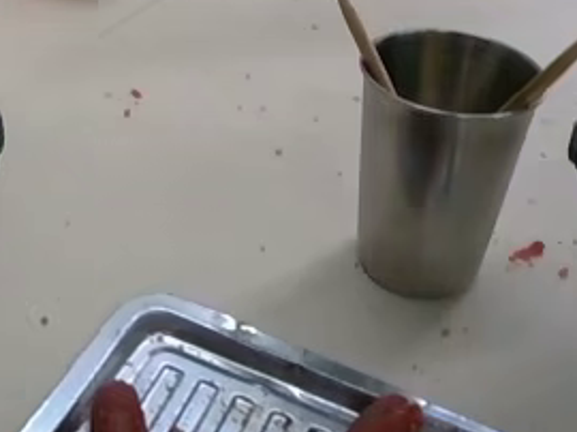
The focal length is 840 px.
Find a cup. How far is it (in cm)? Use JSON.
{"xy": [437, 146], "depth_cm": 27.3}
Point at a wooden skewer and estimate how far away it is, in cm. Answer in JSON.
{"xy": [541, 82], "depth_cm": 27.2}
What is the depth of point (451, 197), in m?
0.284
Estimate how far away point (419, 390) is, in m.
0.267
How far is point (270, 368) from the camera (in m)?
0.267
